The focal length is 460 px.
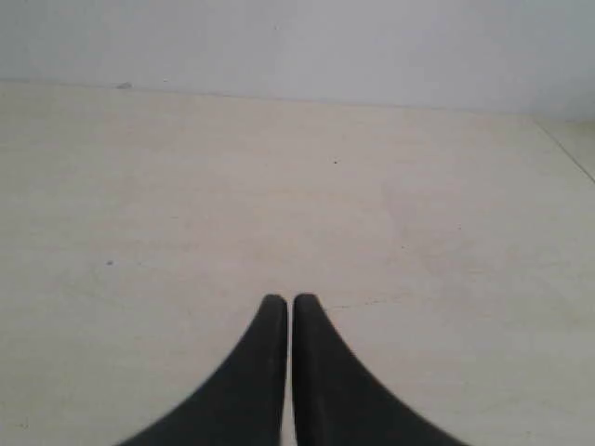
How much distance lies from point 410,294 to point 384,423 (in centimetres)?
31.6

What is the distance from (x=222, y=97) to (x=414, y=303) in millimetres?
432

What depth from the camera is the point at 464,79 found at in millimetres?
645

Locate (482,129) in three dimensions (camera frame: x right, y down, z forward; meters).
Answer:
(0.257, -0.102, 0.634)

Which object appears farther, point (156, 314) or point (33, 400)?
point (156, 314)

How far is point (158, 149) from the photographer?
0.528m

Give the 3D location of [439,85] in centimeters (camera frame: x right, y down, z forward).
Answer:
(20.2, -16.6, 65.0)

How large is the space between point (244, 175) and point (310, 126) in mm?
149

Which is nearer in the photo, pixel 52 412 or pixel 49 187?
pixel 52 412

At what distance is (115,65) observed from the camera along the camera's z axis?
2.114ft

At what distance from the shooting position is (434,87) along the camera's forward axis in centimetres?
65.2

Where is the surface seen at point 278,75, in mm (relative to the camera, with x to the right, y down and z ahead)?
(-25, -179, 644)

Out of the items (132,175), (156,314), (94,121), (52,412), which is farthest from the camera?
(94,121)

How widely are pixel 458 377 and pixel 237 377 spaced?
0.272 meters

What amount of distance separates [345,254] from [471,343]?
12.1 cm

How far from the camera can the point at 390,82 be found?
2.124 ft

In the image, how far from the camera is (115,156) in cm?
50.8

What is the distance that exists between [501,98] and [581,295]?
1.204 ft

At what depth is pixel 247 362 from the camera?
8.2 centimetres

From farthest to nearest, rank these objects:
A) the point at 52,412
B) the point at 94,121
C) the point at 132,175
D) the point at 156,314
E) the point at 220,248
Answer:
the point at 94,121
the point at 132,175
the point at 220,248
the point at 156,314
the point at 52,412

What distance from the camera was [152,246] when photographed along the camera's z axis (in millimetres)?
392

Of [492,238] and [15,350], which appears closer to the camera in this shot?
[15,350]

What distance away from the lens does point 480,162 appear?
1.829 feet
